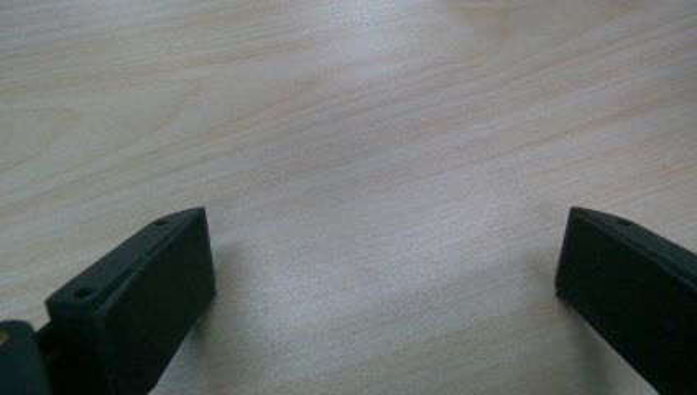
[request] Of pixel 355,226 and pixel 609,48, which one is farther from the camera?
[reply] Pixel 609,48.
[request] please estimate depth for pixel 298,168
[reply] 0.12m.
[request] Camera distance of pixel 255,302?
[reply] 0.11m.
